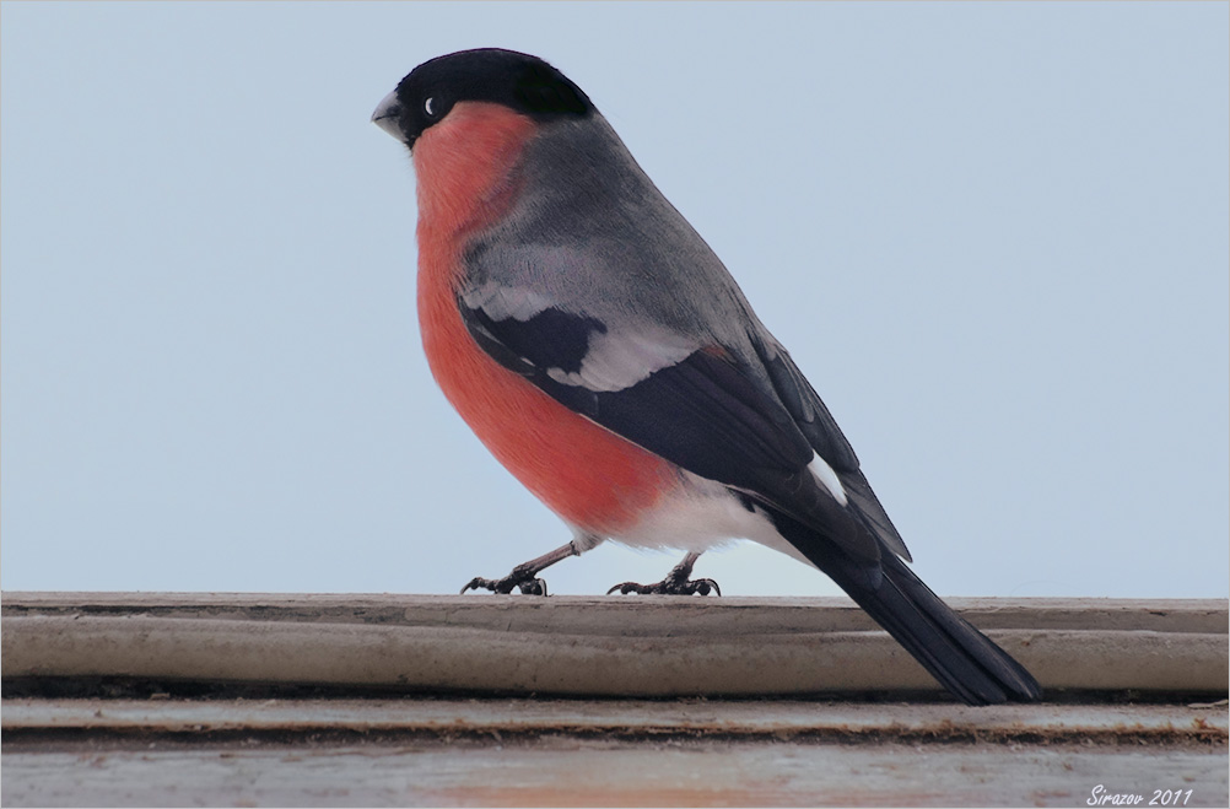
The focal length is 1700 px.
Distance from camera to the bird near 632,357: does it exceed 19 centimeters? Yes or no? Yes.
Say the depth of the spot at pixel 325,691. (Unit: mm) The spot at pixel 325,691 sits about 239 millimeters away.
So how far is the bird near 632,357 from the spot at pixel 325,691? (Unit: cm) approx 8.0 centimeters
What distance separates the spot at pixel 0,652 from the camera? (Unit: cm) Somewhere near 23.4 centimeters.
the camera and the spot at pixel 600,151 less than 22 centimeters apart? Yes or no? No.
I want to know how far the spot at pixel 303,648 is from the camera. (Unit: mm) It's roughly 238 millimeters from the lens.
